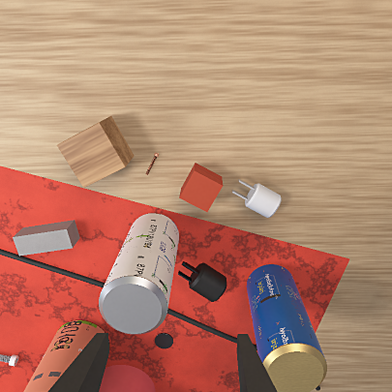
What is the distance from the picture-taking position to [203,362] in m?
0.470

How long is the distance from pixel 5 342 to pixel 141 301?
0.935 ft

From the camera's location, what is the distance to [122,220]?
41.0 cm

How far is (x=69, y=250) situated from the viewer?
423mm

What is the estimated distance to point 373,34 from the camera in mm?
342

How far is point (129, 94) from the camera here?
36.6cm

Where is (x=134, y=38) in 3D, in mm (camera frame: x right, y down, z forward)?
(-56, -144, 349)

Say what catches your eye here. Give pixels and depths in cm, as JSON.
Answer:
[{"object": "cube", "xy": [97, 152], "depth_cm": 34.0}, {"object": "bolt", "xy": [152, 163], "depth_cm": 38.4}, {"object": "can", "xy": [141, 276], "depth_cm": 28.4}, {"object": "charger", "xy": [260, 200], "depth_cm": 37.2}, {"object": "plug", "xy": [205, 281], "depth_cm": 39.7}, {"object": "block", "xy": [46, 237], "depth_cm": 39.1}]

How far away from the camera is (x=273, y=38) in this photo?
0.346 meters

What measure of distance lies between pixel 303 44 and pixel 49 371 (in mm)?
395

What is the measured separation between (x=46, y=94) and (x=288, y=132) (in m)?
0.236

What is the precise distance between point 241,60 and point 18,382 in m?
0.475

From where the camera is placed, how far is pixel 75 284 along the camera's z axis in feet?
1.435

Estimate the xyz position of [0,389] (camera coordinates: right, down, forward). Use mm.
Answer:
(-254, 251, 493)

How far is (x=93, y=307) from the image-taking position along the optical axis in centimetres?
44.7
